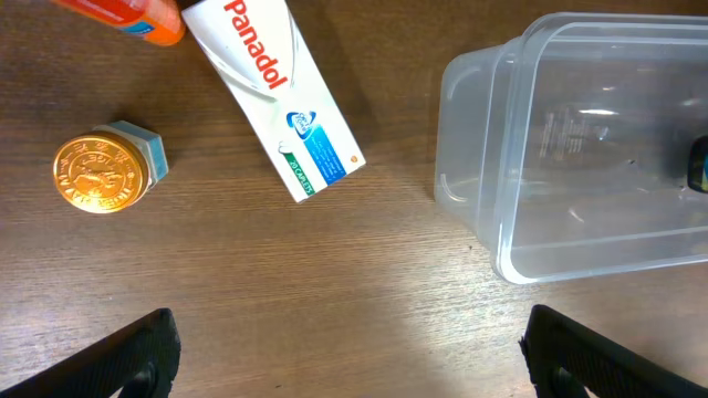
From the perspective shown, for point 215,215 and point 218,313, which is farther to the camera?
point 218,313

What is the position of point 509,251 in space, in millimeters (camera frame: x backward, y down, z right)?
(-178, 25, 77)

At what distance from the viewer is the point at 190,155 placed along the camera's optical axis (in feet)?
0.735

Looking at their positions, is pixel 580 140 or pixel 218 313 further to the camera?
pixel 580 140

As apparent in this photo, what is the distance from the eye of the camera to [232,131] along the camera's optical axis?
0.226 metres

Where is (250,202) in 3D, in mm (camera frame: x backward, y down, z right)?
(-242, 2, -70)

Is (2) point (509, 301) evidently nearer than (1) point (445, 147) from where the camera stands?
No

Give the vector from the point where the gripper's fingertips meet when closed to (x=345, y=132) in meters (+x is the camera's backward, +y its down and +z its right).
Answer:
(-0.123, -0.075, -0.005)

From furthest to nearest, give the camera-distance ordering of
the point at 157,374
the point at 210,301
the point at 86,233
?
the point at 210,301 → the point at 86,233 → the point at 157,374

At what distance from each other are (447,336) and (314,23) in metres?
0.271

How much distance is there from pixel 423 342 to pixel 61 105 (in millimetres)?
308

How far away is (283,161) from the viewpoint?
21.4cm

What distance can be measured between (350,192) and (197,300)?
13.2cm

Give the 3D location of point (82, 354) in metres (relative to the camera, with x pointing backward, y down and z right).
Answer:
(-0.069, 0.030, -0.053)

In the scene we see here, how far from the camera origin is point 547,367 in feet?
0.280

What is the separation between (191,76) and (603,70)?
0.298 m

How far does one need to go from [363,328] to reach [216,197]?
0.156 metres

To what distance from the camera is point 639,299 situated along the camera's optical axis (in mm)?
366

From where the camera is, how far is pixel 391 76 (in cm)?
24.0

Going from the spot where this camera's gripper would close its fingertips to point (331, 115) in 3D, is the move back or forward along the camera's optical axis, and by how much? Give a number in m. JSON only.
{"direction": "forward", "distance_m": 0.117}

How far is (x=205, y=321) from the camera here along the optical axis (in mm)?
258

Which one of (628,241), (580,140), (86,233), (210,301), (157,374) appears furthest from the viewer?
(628,241)

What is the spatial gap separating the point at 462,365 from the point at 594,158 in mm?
217

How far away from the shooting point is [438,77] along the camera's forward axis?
24.8cm

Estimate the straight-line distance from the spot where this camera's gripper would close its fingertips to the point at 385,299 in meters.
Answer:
0.202

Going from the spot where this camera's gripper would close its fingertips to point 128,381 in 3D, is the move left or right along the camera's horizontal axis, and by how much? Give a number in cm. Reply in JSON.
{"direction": "left", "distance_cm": 4.8}

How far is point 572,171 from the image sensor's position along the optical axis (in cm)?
29.7
